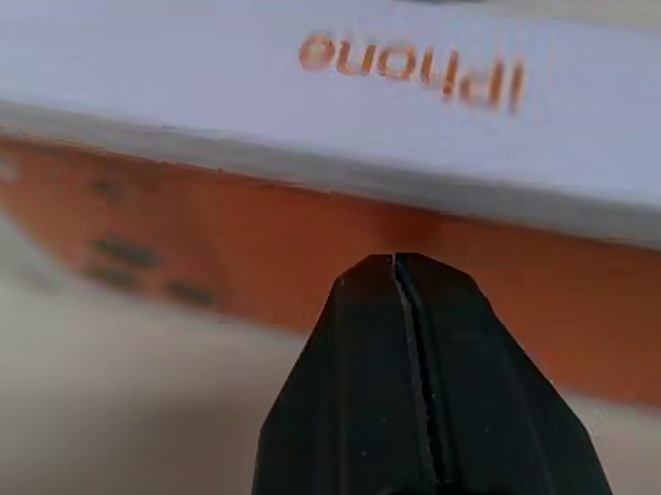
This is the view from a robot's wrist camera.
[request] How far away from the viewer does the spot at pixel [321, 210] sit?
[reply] About 4.1 inches from the camera.
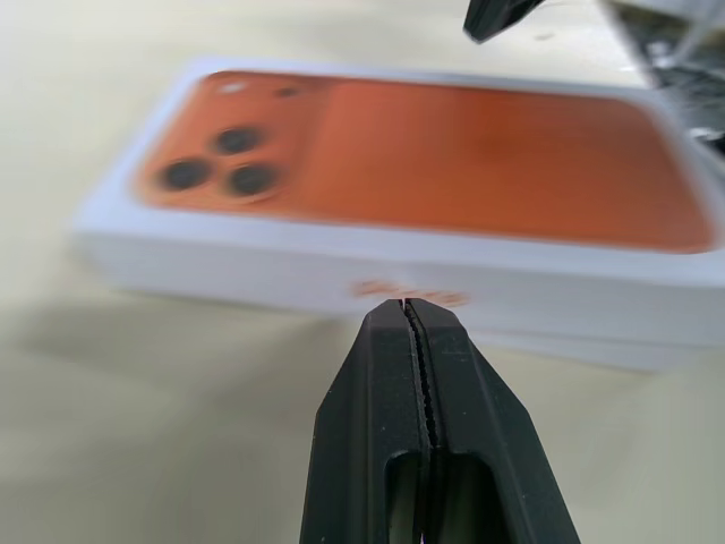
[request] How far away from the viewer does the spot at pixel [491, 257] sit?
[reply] About 4.0 inches from the camera.
